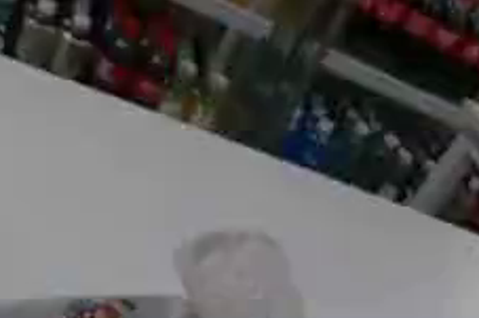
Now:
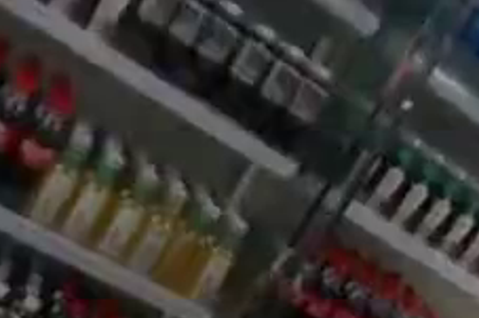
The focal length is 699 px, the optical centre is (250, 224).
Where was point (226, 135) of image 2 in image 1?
out of view
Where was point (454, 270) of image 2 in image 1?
out of view
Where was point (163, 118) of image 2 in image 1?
out of view
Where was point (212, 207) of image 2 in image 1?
out of view
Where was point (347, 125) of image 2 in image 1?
out of view
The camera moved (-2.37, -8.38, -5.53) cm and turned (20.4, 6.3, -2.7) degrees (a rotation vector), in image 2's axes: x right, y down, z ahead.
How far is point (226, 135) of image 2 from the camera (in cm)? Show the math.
In image 1: out of view, so can't triangulate
Depth: about 139.2 cm
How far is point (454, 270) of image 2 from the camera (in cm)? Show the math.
In image 1: out of view, so can't triangulate
Depth: about 161.5 cm
